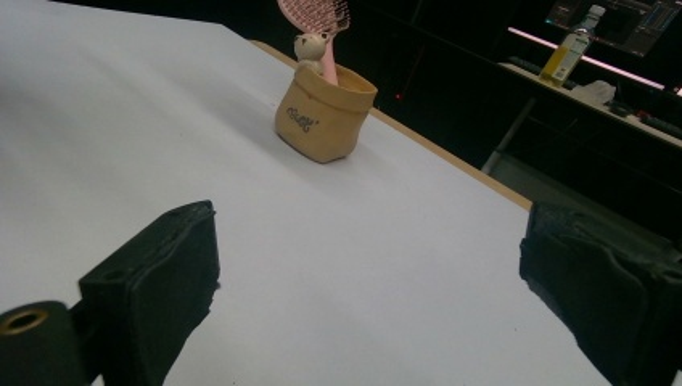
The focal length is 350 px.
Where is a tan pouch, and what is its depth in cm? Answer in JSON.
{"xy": [322, 110], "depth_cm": 31.0}
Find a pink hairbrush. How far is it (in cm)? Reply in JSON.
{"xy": [320, 16], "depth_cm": 34.3}
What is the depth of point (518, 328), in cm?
23.9
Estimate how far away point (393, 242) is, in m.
0.273
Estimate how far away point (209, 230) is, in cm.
8.3
